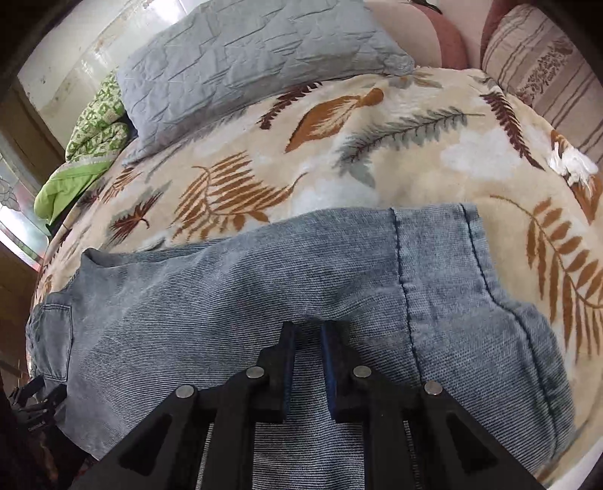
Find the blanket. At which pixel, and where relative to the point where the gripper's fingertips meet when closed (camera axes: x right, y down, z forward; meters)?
[339, 151], offset (0.026, -0.127, 0.037)

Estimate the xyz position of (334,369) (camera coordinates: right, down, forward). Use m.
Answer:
(0.011, 0.038, 0.079)

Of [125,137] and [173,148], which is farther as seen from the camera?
[125,137]

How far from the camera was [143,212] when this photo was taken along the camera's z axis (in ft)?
0.855

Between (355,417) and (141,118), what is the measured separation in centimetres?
57.1

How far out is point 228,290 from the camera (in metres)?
0.126

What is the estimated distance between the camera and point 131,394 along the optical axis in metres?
0.104

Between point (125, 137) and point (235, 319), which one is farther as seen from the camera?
point (125, 137)

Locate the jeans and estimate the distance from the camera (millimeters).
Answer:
(226, 294), 126 millimeters

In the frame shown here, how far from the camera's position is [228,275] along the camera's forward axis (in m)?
0.129

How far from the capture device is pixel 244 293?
12.3 cm

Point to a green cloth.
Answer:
(87, 151)

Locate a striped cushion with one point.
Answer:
(547, 68)

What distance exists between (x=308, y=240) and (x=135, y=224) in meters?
0.270

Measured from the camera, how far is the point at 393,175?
166 millimetres

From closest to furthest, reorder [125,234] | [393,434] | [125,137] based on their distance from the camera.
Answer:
[393,434] → [125,234] → [125,137]

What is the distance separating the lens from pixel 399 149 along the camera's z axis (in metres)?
0.193

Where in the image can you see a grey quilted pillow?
(245, 57)

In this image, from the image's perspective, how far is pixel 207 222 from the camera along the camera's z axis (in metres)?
0.202

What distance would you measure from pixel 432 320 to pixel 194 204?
0.806ft

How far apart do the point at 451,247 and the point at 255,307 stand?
112 mm

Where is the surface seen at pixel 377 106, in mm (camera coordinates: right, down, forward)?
(93, -206, 237)
